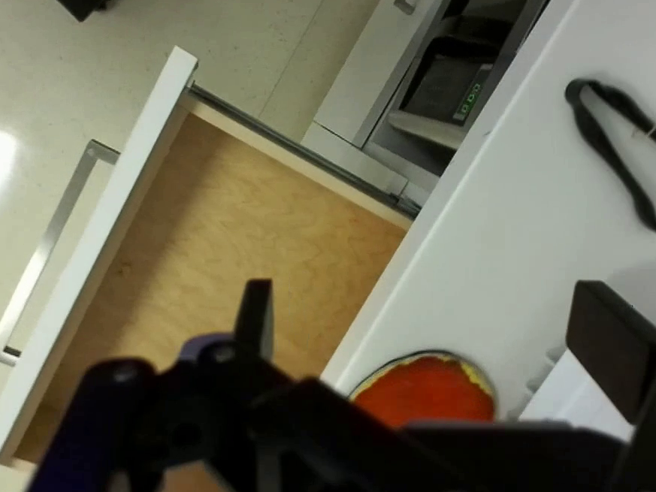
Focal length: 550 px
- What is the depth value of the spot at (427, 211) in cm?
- I'd say 49.1 cm.
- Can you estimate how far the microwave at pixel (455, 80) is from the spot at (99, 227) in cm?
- The distance is about 45.8 cm.
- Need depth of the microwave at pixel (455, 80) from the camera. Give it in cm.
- The depth is 68.7 cm.
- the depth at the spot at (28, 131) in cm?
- Close to 127.6 cm.
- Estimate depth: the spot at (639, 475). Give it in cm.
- About 7.5 cm from the camera.
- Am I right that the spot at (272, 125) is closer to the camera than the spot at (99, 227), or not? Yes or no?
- no
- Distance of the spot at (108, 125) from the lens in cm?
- Maybe 130.0 cm.
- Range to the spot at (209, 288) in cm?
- Maybe 64.1 cm.
